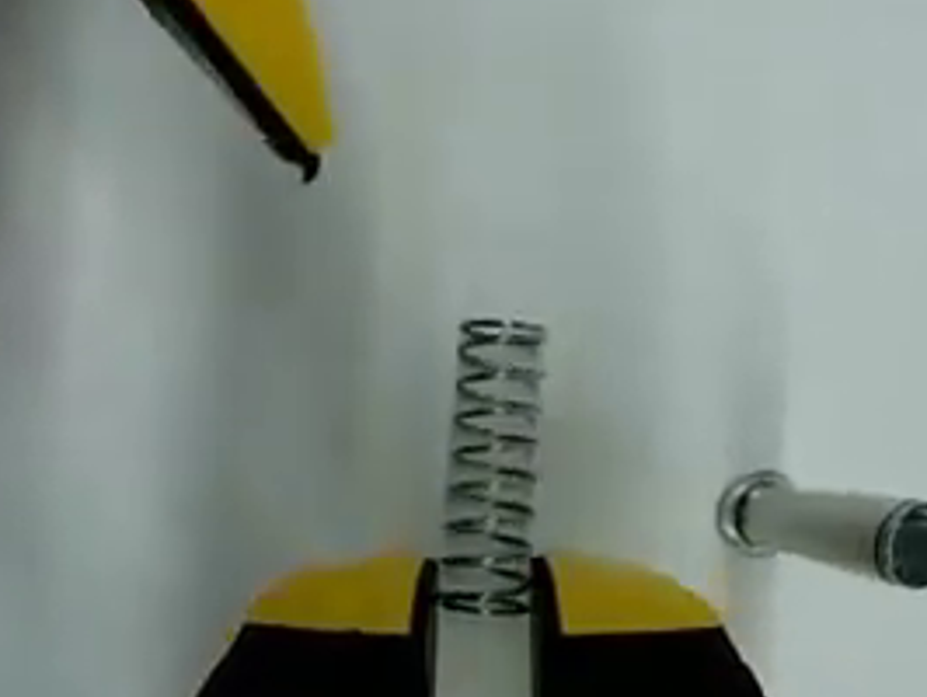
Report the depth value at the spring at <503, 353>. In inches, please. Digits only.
5.3
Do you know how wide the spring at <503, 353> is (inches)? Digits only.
0.6
